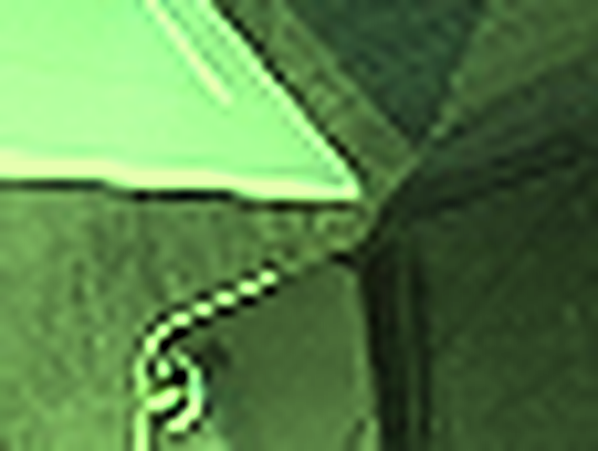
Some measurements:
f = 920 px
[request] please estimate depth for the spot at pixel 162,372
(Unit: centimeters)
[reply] About 73.4 centimetres
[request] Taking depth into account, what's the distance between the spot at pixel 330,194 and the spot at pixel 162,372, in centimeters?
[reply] About 23.9 centimetres
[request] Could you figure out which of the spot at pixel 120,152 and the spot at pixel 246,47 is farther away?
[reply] The spot at pixel 246,47
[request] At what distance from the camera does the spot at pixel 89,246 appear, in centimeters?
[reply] About 119.5 centimetres
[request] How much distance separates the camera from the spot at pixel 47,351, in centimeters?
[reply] About 123.9 centimetres
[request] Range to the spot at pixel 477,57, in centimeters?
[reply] About 88.6 centimetres
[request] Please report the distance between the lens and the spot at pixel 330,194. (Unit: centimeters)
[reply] About 87.4 centimetres
